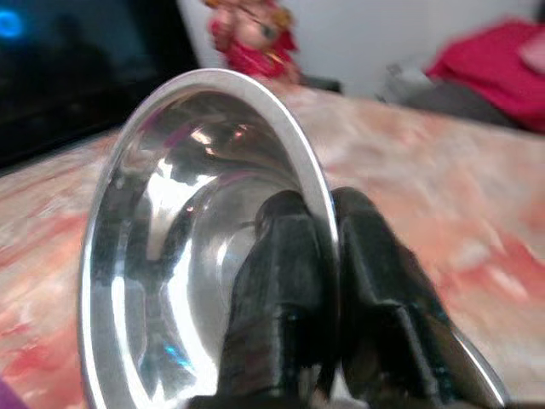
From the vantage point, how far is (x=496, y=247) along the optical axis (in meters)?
0.265

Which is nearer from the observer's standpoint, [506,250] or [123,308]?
[123,308]

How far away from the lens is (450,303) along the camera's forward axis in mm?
232

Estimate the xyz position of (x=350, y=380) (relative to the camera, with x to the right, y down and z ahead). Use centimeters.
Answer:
(1.7, 3.7, 7.0)

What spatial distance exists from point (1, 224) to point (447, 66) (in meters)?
1.143

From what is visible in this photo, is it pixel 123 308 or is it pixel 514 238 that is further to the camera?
pixel 514 238

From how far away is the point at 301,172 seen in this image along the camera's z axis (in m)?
0.079

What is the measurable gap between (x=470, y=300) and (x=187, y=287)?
192mm

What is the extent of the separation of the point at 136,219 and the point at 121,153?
35 mm

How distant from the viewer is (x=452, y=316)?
22.4 centimetres

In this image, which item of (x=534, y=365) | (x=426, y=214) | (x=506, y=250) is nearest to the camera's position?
(x=534, y=365)

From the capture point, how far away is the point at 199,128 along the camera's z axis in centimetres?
13.9

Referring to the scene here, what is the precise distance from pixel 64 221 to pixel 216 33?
3.085 feet

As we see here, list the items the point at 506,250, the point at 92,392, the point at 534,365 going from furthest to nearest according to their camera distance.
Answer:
1. the point at 506,250
2. the point at 534,365
3. the point at 92,392

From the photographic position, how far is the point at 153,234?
0.165 m

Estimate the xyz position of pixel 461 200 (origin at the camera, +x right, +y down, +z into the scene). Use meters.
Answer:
(0.182, -0.002, 0.320)

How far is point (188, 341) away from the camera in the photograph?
0.499 feet

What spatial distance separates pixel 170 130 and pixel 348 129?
0.403 m

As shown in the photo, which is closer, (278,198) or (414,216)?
(278,198)

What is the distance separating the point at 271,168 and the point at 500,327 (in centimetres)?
18.8

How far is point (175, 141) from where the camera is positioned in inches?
5.76

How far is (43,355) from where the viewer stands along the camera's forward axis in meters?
0.273

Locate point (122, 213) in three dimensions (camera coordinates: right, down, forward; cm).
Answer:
(-7.1, 0.5, 16.4)
